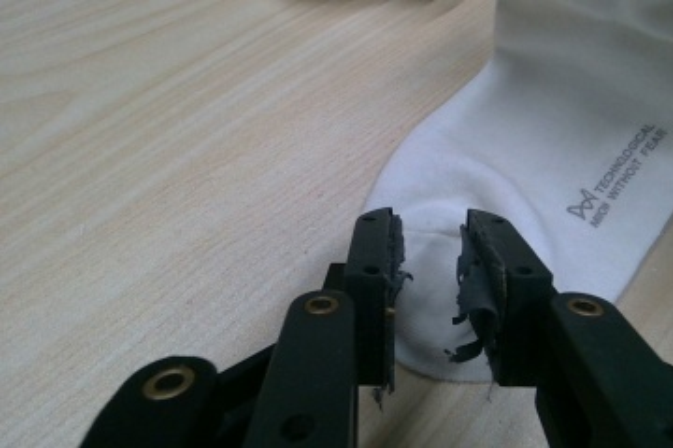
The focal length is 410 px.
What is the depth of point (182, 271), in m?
0.110
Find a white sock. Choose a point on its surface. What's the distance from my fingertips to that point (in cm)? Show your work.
Where the fingertips would meet: at (431, 251), depth ≈ 11.4 cm
White sock: at (571, 142), depth ≈ 14.2 cm
Forward = object depth - fingertip depth = 14.2 - 11.4 = 2.8 cm
Right of the fingertips ≈ 5.2 cm
Down from the fingertips ≈ -3.6 cm
Straight-line distance = √(forward² + right² + down²) = √(2.8² + 5.2² + (-3.6)²) = 6.9 cm
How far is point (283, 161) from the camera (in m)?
0.130
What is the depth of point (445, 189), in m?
0.116
